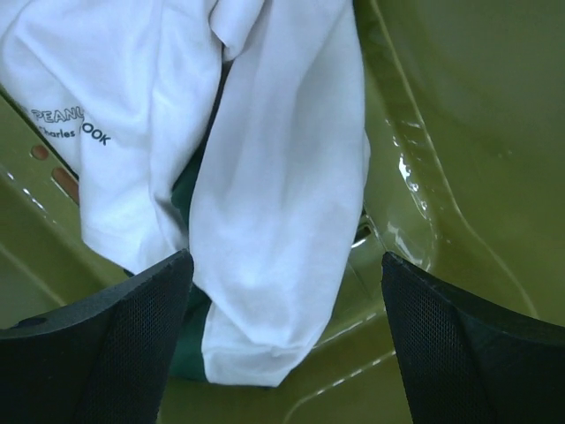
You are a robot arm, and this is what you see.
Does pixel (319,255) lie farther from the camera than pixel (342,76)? yes
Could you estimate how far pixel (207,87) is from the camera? approx. 16.4 centimeters
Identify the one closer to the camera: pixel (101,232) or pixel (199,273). pixel (199,273)
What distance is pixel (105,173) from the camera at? approx. 19.5 centimeters
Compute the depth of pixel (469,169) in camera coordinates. approx. 19.5 centimeters
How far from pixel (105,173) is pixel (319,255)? approx. 13.2 centimeters
